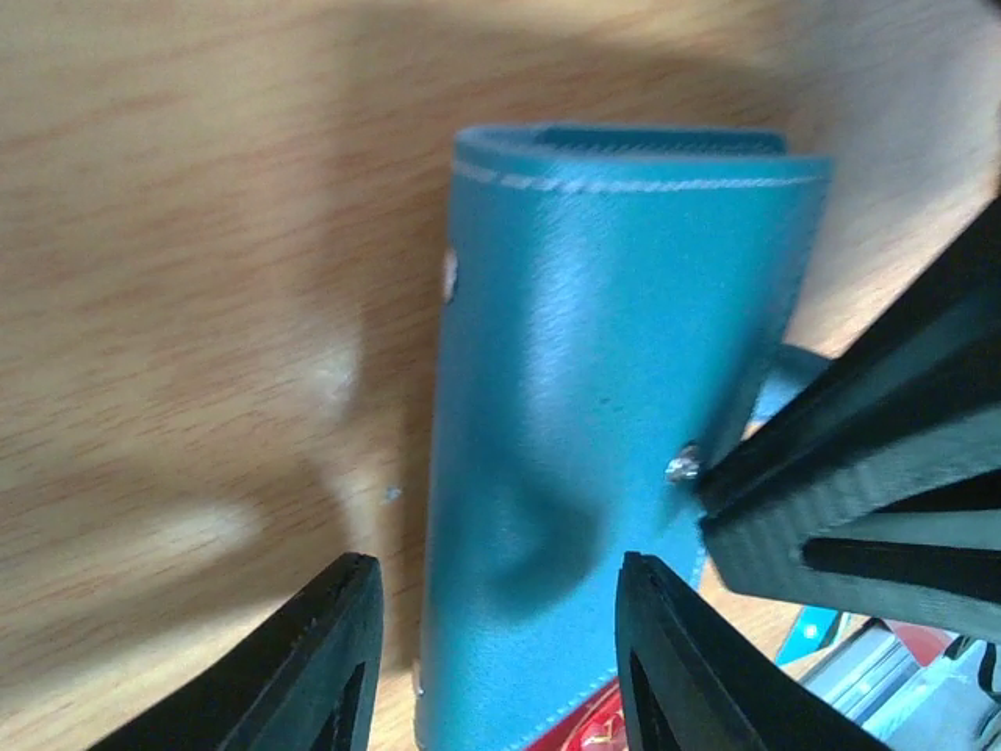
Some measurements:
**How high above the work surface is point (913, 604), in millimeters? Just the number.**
52

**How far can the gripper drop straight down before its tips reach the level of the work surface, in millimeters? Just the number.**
17

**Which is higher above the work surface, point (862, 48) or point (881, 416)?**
point (881, 416)

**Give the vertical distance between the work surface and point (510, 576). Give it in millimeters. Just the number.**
18

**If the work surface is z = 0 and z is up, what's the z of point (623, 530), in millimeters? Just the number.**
19

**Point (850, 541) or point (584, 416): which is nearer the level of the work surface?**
point (584, 416)

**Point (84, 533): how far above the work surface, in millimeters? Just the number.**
0

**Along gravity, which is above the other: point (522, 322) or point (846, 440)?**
point (846, 440)

